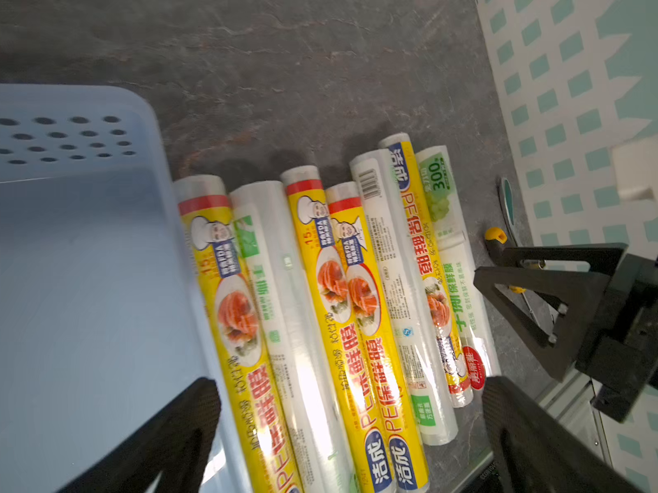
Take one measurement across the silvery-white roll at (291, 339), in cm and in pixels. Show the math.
Physical span ≈ 4.5 cm
Opposite edges: (267, 346), (320, 332)
Span in pixels = √((320 − 267)² + (346 − 332)²) = 55 px
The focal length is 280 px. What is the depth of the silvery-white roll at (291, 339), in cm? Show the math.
Distance = focal length × physical span ÷ span in pixels = 280 × 4.5 ÷ 55 = 22.9 cm
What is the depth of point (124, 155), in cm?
20.0
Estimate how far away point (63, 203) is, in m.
0.200
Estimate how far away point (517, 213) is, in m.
0.482
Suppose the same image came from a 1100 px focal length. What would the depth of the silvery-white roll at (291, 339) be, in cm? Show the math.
Distance = focal length × physical span ÷ span in pixels = 1100 × 4.5 ÷ 55 = 90.0 cm
